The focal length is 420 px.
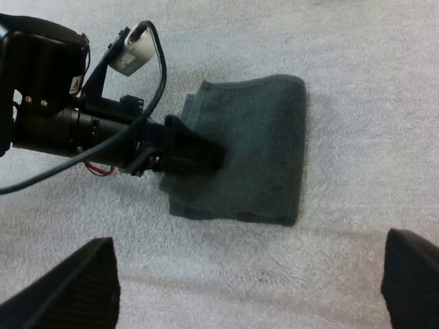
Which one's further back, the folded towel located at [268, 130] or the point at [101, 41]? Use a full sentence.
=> Of the two, the folded towel located at [268, 130] and the point at [101, 41], the farther is the point at [101, 41].
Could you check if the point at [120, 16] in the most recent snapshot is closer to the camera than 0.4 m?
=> No
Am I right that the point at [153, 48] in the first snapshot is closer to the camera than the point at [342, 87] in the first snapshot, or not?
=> Yes
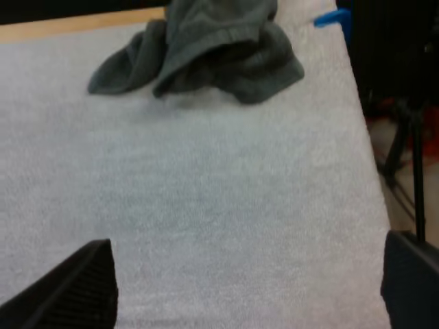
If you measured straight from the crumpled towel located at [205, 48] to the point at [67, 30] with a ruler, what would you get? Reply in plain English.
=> Straight-line distance, the crumpled towel located at [205, 48] to the point at [67, 30]: 0.294 m.
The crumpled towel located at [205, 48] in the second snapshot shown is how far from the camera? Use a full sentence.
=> Seen from the camera, the crumpled towel located at [205, 48] in the second snapshot shown lies at a depth of 0.514 m.
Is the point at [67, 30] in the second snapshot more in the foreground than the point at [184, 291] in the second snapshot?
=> No
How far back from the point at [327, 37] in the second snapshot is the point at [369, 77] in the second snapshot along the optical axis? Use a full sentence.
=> From the viewpoint, the point at [369, 77] in the second snapshot is farther than the point at [327, 37] in the second snapshot by approximately 0.383 m.
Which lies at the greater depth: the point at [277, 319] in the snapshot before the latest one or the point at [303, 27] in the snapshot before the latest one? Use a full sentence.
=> When the point at [277, 319] in the snapshot before the latest one and the point at [303, 27] in the snapshot before the latest one are compared by camera distance, the farther is the point at [303, 27] in the snapshot before the latest one.
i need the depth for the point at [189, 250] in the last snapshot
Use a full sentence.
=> Measured from the camera, the point at [189, 250] in the last snapshot is 0.469 m away.
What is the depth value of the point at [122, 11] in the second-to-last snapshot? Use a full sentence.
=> In camera coordinates, the point at [122, 11] in the second-to-last snapshot has a depth of 0.595 m.
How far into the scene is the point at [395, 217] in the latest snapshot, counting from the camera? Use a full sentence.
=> The photo places the point at [395, 217] in the latest snapshot at a depth of 1.203 m.
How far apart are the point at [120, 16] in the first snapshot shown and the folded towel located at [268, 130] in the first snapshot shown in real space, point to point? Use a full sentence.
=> Measured point to point, the point at [120, 16] in the first snapshot shown and the folded towel located at [268, 130] in the first snapshot shown are 0.295 m apart.
